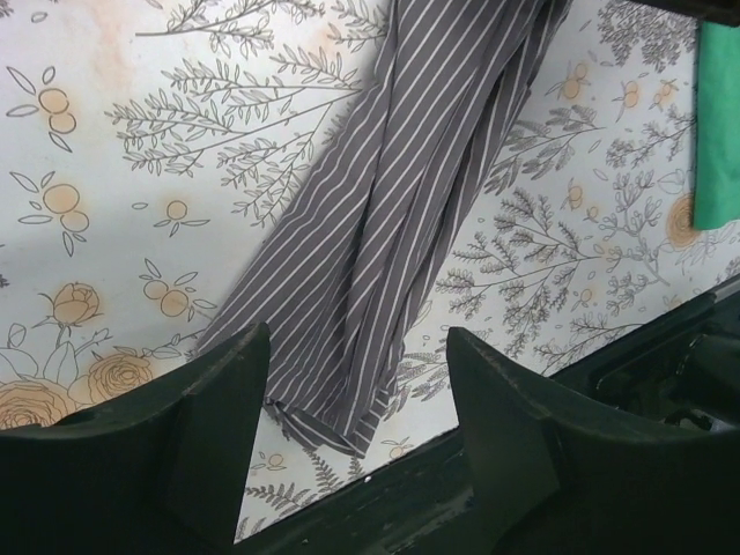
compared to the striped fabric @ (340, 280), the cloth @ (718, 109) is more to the right in this shot.
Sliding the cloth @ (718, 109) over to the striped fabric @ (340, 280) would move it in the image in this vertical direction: down.
